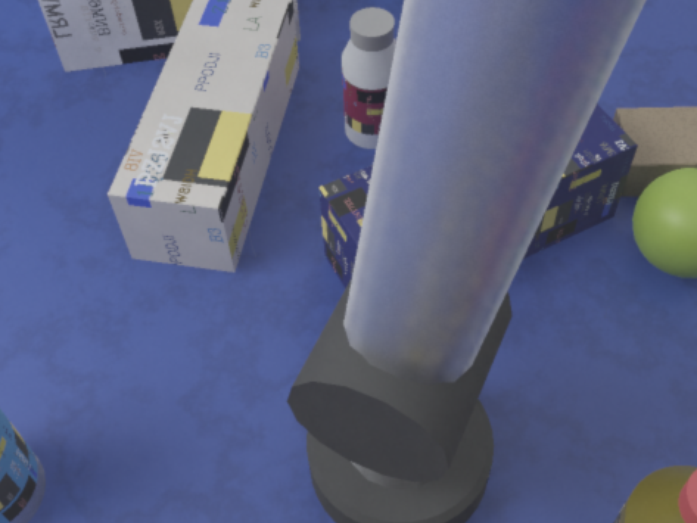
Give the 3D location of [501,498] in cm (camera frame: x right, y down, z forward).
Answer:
(8.8, 13.6, 51.7)

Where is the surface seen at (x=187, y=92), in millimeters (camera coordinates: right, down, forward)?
(-110, -116, 619)

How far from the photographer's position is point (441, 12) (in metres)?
0.226

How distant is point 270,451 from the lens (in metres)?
0.538

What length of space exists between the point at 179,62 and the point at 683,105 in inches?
15.07

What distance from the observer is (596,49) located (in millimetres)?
225

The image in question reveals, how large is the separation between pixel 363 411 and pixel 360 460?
0.055 meters

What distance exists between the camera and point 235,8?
2.197 ft

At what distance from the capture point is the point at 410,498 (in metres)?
0.483

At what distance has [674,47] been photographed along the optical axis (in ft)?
2.404

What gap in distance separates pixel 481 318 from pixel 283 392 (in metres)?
0.242

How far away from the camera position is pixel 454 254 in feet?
0.980

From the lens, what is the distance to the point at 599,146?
57.2 cm

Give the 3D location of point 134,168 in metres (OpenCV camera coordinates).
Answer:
(-0.137, -0.060, 0.579)

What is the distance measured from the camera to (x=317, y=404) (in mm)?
406
